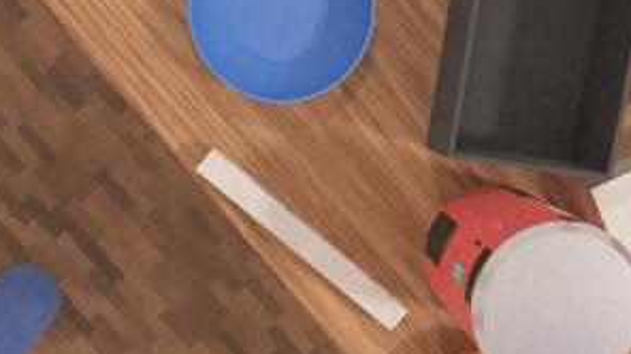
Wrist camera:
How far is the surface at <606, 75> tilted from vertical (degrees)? approximately 0 deg
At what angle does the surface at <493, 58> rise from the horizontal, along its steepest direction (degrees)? approximately 0 deg
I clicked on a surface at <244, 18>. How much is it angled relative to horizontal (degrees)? approximately 2 deg
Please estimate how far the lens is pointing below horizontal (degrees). approximately 81 deg
